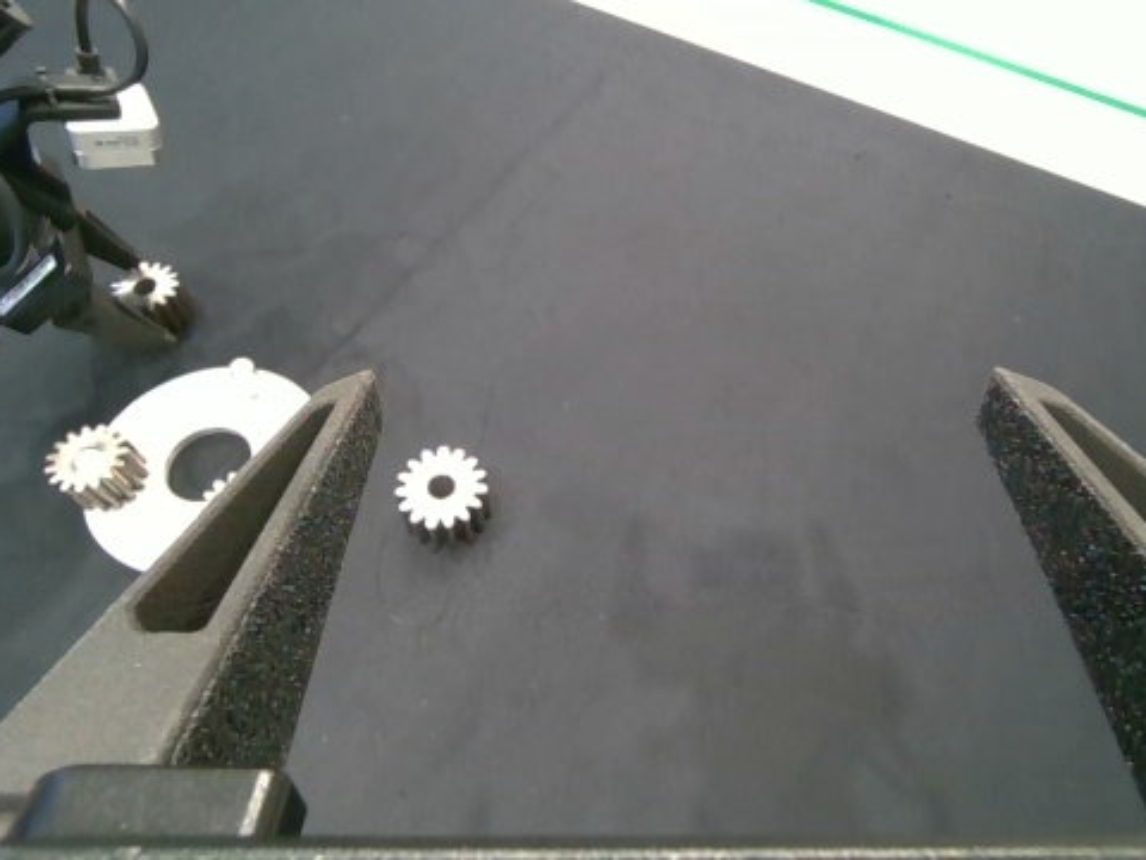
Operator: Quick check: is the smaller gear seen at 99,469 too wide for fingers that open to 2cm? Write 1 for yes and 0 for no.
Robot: 1
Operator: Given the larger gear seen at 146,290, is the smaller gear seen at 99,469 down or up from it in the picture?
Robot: down
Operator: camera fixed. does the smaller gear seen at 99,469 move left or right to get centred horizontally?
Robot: right
